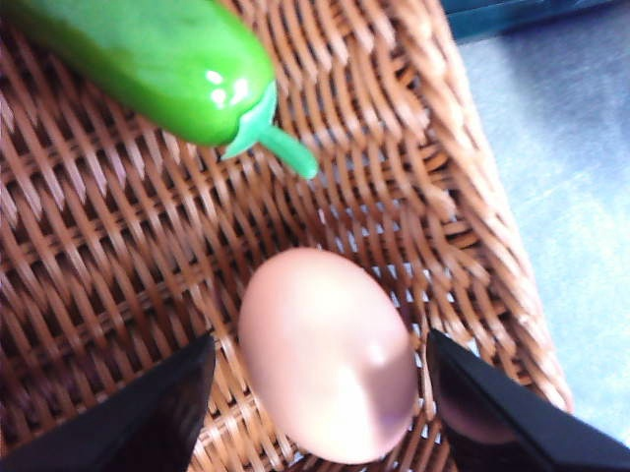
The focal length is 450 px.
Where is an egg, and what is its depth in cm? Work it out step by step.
Position in the image: (325, 338)
Opposite edges: (254, 393), (401, 319)
Span in pixels = sqrt((401 - 254)^2 + (393 - 319)^2) = 165 px
Real span ≈ 4.3 cm
Distance = focal length * real span / span in pixels = 450 * 4.3 / 165 = 11.7 cm
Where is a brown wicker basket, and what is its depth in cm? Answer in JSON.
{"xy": [136, 236], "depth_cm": 12.2}
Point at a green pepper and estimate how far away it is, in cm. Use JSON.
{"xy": [180, 61], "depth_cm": 9.4}
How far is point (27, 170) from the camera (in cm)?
11.1
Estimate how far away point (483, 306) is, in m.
0.119
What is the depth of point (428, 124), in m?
0.108
